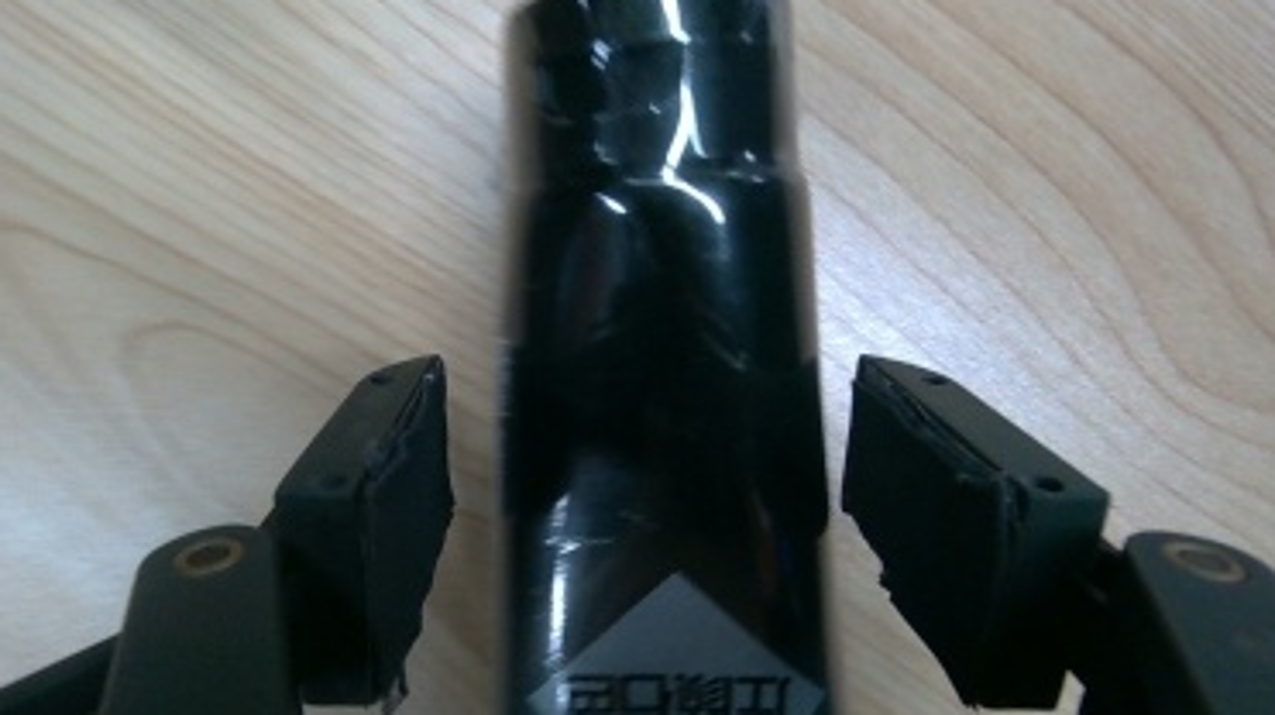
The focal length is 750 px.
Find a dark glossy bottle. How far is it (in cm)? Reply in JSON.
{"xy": [661, 410], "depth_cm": 8.6}
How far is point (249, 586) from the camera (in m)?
0.061
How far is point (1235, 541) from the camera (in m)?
0.125
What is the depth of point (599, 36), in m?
0.085
